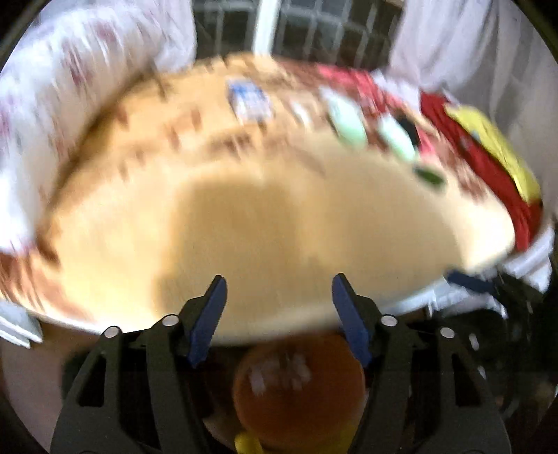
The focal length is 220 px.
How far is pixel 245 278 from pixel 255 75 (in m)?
0.512

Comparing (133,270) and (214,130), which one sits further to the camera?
(214,130)

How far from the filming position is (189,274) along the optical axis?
143 mm

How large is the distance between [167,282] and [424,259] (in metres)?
0.239

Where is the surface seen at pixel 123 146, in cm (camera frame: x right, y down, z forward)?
(-22.7, -11.6, 23.3)

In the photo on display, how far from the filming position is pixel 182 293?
0.136m

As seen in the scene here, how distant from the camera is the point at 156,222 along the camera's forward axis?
0.155m

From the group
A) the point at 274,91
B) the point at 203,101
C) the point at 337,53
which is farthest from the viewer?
the point at 337,53

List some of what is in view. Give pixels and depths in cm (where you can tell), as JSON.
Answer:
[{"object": "blue-and-white packet", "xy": [249, 100], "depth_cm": 28.2}, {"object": "floral pillow", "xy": [52, 105]}, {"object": "bed", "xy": [279, 223], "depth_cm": 18.0}, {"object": "orange bin", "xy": [299, 387]}]

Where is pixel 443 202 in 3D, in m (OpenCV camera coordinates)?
(0.248, -0.037, 0.257)

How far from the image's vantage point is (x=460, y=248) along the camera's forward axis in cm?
20.8

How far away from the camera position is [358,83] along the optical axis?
55.9cm

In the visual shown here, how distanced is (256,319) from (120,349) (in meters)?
0.109

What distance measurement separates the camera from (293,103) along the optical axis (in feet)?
1.224

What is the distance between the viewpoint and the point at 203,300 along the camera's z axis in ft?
0.306

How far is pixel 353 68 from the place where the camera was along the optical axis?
2.197 feet

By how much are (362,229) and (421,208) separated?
11.5 centimetres

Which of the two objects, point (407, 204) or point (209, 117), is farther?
point (209, 117)
